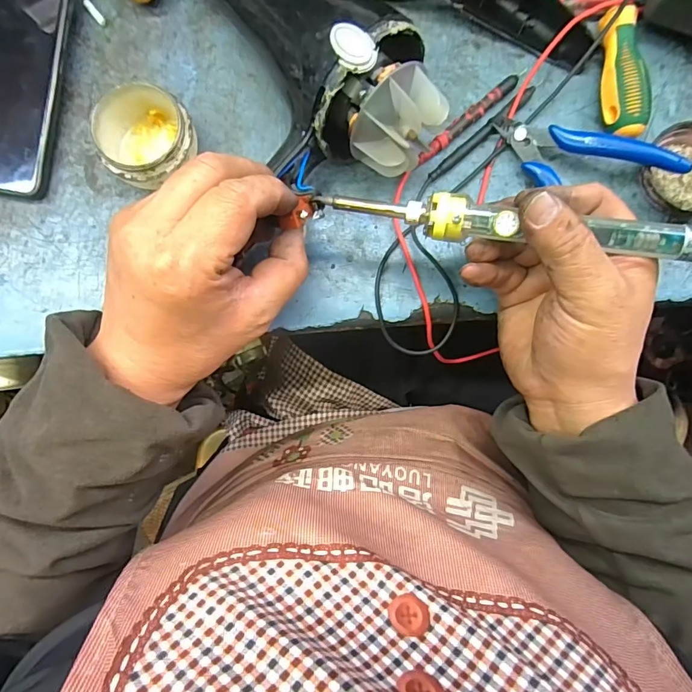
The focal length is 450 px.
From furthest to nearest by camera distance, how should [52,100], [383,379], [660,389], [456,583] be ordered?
[383,379], [52,100], [660,389], [456,583]

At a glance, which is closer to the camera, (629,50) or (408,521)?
(408,521)

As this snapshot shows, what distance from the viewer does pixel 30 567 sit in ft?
0.771

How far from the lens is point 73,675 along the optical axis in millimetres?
156

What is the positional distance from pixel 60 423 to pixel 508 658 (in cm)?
22.9

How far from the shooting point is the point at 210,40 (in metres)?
0.327

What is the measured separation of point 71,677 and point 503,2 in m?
0.442

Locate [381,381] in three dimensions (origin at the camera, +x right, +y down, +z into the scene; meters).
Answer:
(0.035, 0.035, 0.443)

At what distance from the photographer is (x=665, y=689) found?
19.3 cm

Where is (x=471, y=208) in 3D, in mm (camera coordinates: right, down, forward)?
(68, -74, 241)

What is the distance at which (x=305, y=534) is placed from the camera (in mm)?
220

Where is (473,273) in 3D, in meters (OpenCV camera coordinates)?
(0.073, -0.041, 0.255)

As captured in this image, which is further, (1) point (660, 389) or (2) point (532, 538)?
(2) point (532, 538)

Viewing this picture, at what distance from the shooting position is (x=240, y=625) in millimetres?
171

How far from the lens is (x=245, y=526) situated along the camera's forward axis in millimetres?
228

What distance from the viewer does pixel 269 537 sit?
8.60 inches

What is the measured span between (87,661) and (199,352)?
0.132 meters

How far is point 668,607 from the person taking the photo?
0.264m

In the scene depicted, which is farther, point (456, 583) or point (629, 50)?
point (629, 50)

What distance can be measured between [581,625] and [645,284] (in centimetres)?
17.7

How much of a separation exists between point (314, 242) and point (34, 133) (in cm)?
20.6

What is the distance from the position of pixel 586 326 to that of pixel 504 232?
64 mm

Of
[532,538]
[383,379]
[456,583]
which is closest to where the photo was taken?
[456,583]
